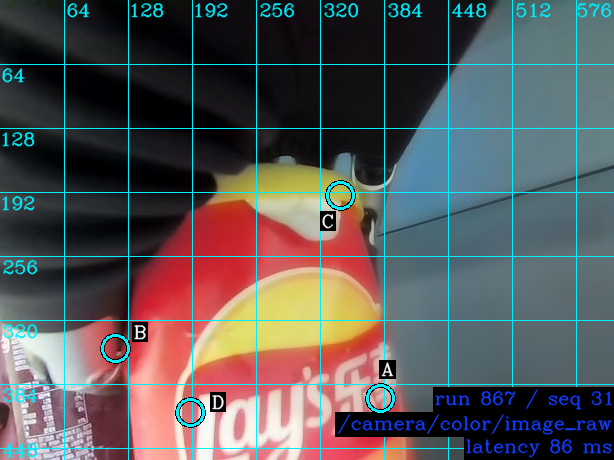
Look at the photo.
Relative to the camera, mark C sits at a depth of 8.3cm.
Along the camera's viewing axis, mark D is 6.6cm out.
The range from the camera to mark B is 7.5cm.
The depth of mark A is 7.8cm.
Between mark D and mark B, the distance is 2.6cm.
